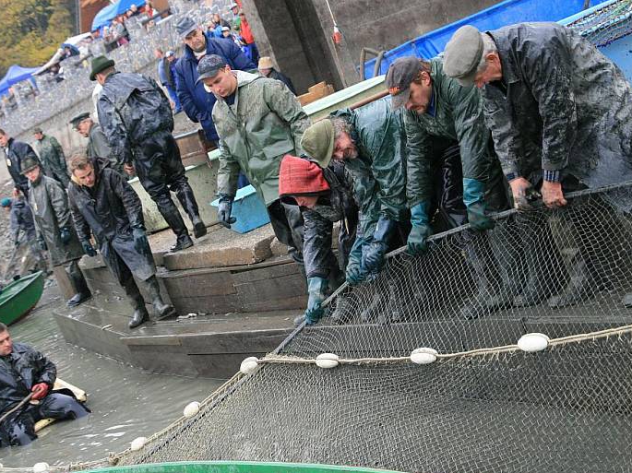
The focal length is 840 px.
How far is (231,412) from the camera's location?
5006 mm

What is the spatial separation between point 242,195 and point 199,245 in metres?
0.89

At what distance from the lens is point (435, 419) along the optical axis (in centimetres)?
449

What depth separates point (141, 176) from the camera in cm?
974

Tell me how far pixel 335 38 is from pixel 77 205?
483 centimetres

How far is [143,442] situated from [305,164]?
2.17 meters

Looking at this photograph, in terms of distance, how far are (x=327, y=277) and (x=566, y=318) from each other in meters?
2.32

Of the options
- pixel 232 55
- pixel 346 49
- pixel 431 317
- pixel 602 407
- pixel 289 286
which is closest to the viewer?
pixel 602 407

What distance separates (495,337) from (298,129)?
3.27 meters

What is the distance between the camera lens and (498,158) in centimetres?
502

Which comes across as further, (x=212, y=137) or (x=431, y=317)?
(x=212, y=137)

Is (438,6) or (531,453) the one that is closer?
(531,453)

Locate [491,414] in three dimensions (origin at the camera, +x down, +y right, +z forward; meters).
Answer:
(0.94, 0.92, 4.43)

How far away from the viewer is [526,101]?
466cm

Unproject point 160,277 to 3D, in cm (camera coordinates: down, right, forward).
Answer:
(49, -183, 986)

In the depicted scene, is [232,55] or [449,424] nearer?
[449,424]

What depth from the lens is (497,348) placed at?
4.01 meters

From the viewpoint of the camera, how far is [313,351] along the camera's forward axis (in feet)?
16.9

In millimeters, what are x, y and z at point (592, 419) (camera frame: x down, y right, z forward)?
(889, 1340, 4081)

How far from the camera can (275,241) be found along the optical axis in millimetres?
8315

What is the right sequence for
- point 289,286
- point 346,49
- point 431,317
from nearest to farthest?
1. point 431,317
2. point 289,286
3. point 346,49

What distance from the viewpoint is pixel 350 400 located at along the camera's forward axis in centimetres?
482

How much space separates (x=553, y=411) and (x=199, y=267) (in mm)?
5726
